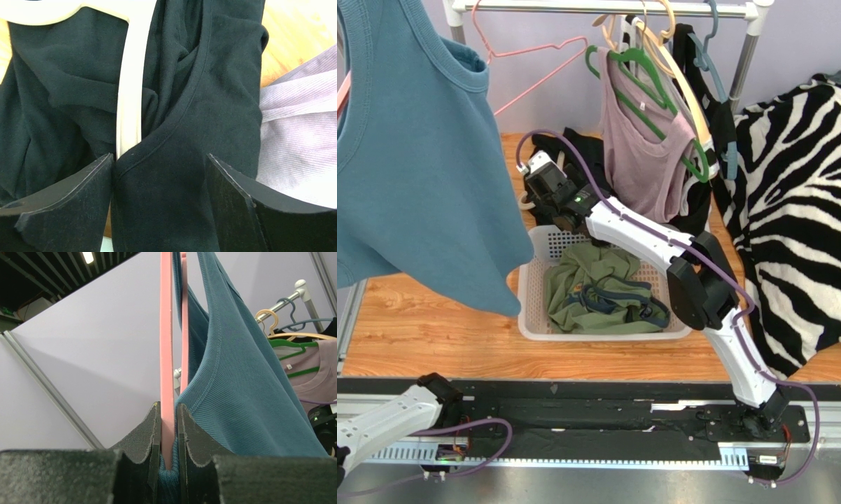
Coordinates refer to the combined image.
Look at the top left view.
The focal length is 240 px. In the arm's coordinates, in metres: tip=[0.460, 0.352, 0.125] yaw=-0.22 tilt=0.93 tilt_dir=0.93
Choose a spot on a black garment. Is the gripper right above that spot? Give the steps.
Black garment: at (66, 109)
Where the gripper would land: (159, 158)
Gap right in the picture ≈ -0.049 m
Gap up in the picture ≈ 0.032 m
Picture right, in the arm's axes = (cos(yaw), sin(yaw)) = (cos(-0.22), sin(-0.22)) = (0.976, -0.218)
Picture up, in the arm's axes = (-sin(yaw), cos(yaw)) = (0.218, 0.976)
Move = gap right × picture right + gap up × picture up = -0.049 × (0.976, -0.218) + 0.032 × (0.218, 0.976) = (-0.041, 0.042) m
Goal = tip + move = (0.460, 0.352) + (-0.041, 0.042) = (0.419, 0.394) m
Length of the move = √((-0.041)² + 0.042²) = 0.059 m
Lined up (within 0.02 m)? 0.059 ≥ 0.02, so no
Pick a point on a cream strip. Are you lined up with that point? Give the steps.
Cream strip: at (130, 98)
Where the gripper would land: (159, 158)
Gap right in the picture ≈ -0.017 m
Gap up in the picture ≈ 0.037 m
Picture right, in the arm's axes = (cos(yaw), sin(yaw)) = (cos(-0.22), sin(-0.22)) = (0.976, -0.218)
Picture up, in the arm's axes = (-sin(yaw), cos(yaw)) = (0.218, 0.976)
Move = gap right × picture right + gap up × picture up = -0.017 × (0.976, -0.218) + 0.037 × (0.218, 0.976) = (-0.009, 0.040) m
Goal = tip + move = (0.460, 0.352) + (-0.009, 0.040) = (0.451, 0.392) m
Length of the move = √((-0.009)² + 0.040²) = 0.041 m
Lined up (within 0.02 m)? 0.041 ≥ 0.02, so no
